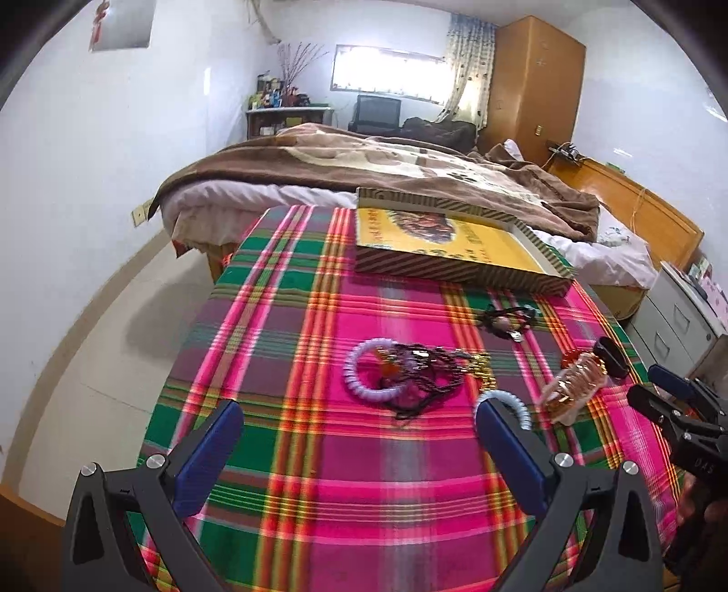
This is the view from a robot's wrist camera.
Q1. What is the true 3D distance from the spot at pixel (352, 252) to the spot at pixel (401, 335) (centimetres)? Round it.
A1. About 15 cm.

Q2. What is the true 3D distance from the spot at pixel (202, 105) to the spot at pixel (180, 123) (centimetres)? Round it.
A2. About 28 cm.

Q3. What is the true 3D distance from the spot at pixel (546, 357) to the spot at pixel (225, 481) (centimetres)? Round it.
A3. About 31 cm.

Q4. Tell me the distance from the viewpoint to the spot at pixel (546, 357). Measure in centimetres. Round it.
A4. About 25 cm.

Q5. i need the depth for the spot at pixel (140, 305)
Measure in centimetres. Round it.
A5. About 93 cm.

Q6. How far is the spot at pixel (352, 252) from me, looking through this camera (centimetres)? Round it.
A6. About 36 cm.

